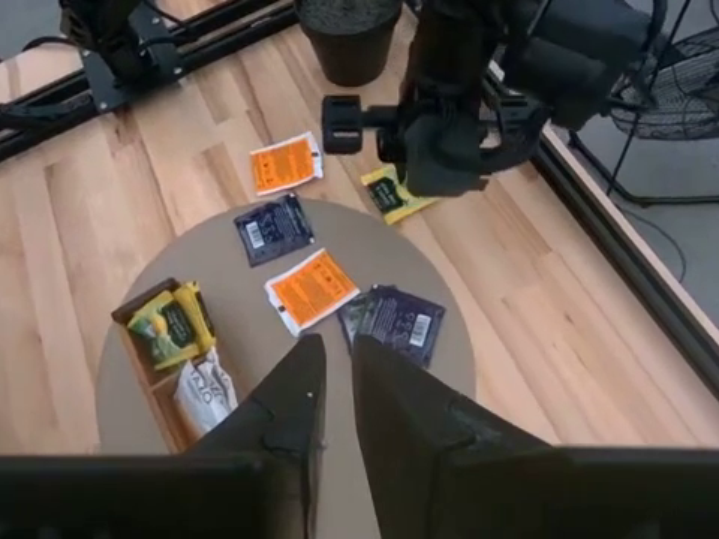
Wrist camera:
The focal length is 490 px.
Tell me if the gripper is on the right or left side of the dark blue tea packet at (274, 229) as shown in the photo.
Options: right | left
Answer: right
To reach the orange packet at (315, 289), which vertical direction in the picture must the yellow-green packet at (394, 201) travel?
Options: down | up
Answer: down
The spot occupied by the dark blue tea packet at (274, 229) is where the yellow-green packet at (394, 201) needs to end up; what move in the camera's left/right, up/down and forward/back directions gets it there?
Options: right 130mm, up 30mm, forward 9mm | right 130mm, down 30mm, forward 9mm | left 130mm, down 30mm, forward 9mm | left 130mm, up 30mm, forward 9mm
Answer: left 130mm, down 30mm, forward 9mm
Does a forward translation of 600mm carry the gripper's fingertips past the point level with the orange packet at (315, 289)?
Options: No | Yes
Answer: Yes
